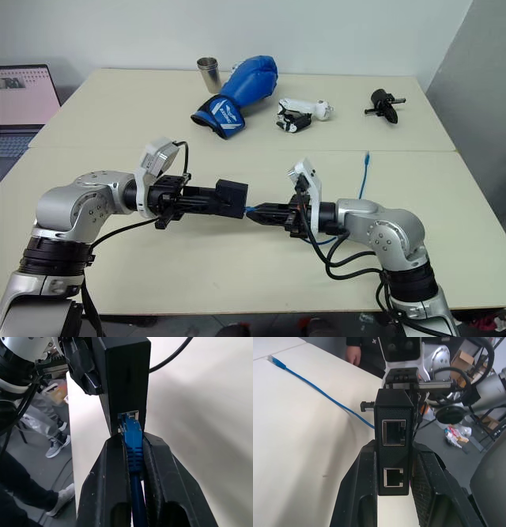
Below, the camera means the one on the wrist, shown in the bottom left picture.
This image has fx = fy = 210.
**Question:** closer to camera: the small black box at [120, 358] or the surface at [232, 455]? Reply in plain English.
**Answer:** The small black box at [120, 358] sits closer.

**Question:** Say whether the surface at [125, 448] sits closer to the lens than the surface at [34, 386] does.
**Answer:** yes

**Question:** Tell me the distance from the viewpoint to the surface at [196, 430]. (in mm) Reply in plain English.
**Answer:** Around 226 mm.

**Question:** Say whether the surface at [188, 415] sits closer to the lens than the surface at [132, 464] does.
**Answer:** no

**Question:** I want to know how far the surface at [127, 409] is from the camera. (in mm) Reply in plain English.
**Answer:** It's about 98 mm away.

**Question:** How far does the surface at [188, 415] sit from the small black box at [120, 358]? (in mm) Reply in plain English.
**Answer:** Around 177 mm.

